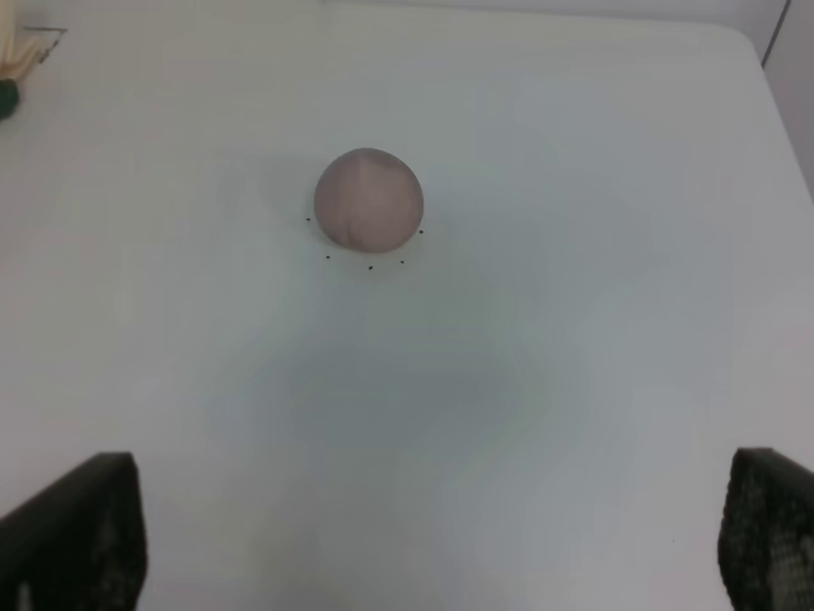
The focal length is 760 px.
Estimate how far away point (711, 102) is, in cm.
59.1
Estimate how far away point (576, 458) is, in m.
0.401
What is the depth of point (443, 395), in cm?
42.7
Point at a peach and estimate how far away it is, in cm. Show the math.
Pixel: (370, 199)
Opposite edges: (314, 200), (422, 200)
Size in pixels = 422 - 314 = 108 px
Real size: about 6.8 cm
Depth = focal length * real size / size in pixels = 760 * 6.8 / 108 = 47.9 cm
